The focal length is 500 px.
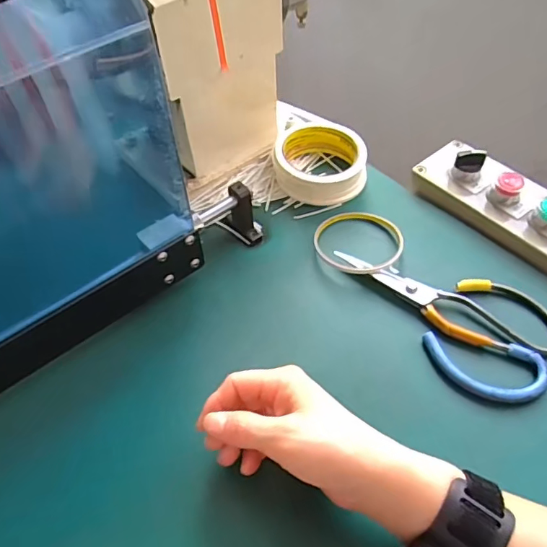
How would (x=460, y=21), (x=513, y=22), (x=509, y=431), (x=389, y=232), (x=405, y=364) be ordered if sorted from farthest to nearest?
(x=460, y=21)
(x=513, y=22)
(x=389, y=232)
(x=405, y=364)
(x=509, y=431)

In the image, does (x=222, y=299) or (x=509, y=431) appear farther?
(x=222, y=299)

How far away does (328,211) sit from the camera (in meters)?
0.511

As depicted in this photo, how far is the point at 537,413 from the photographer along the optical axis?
37.5 centimetres

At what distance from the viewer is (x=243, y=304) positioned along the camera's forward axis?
45.1cm

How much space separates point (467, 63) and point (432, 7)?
0.155 m

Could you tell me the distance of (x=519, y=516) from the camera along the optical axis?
0.943ft

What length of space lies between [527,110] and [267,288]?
2.783 feet

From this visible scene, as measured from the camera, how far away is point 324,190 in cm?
50.0

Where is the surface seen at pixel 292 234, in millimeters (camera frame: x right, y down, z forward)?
(18, -38, 485)

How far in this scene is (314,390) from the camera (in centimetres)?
31.4

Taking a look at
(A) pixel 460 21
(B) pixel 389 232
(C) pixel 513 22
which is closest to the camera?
(B) pixel 389 232

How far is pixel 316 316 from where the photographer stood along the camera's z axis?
17.60 inches

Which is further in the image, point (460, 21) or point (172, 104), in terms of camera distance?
point (460, 21)

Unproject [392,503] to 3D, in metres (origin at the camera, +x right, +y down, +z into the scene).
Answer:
(0.065, 0.127, 0.278)

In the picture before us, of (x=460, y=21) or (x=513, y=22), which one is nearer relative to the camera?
(x=513, y=22)

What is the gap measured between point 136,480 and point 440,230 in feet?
1.146

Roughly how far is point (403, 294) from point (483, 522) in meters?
0.201

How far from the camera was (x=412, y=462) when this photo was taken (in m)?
0.282

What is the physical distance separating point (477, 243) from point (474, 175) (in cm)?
7.9

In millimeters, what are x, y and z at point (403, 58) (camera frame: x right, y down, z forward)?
(333, -552, 1297)

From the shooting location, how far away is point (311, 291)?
0.456m

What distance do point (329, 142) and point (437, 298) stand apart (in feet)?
0.717
